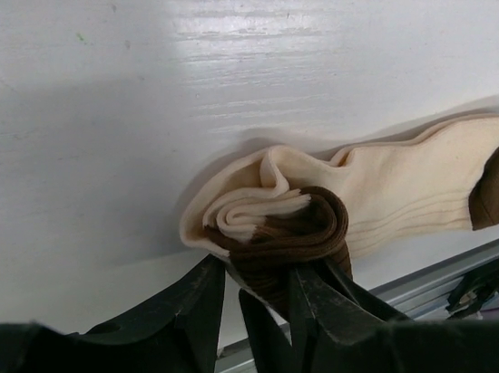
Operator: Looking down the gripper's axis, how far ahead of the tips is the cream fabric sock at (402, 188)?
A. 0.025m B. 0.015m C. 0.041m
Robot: C. 0.041m
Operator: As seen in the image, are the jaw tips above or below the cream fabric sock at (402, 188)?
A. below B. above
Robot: A. below
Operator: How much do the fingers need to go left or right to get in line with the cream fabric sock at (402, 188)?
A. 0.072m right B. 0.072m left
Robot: A. 0.072m right
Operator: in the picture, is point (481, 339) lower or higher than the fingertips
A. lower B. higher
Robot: A. lower
